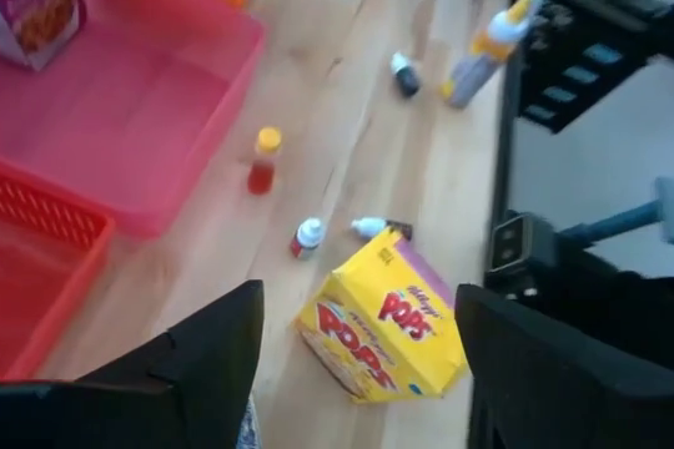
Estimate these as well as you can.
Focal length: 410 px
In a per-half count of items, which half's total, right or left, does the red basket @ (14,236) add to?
Left
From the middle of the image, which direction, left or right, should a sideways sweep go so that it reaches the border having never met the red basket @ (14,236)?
Right
